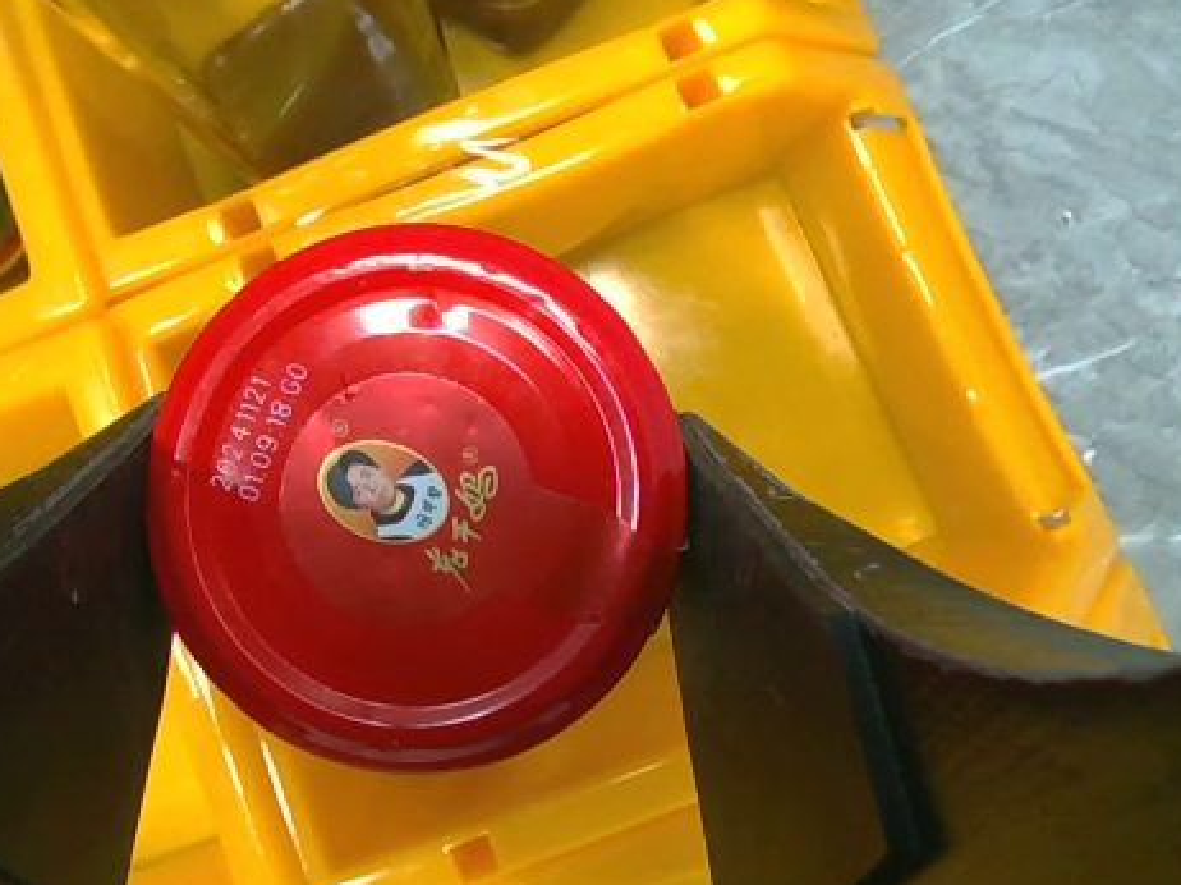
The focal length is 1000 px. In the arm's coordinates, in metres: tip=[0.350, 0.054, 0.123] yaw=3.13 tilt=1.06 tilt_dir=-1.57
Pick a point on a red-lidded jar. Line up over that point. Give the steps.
Red-lidded jar: pixel (417, 505)
Spot straight below the gripper: (434, 427)
Offset right in the picture ≈ 0.000 m
Offset up in the picture ≈ -0.011 m
Picture right, in the arm's axes = (cos(yaw), sin(yaw)) = (cos(3.13), sin(3.13)) = (-1.000, 0.012)
Picture up, in the arm's axes = (-sin(yaw), cos(yaw)) = (-0.012, -1.000)
Move = offset right * picture right + offset up * picture up = 0.000 * (-1.000, 0.012) + (-0.011) * (-0.012, -1.000) = (0.000, 0.011) m
Target = tip + move = (0.350, 0.054) + (0.000, 0.011) = (0.350, 0.065) m
Distance to move = sqrt(0.000^2 + 0.011^2) = 0.011 m
Lined up before the move (within 0.02 m)? 0.011 < 0.02, so yes
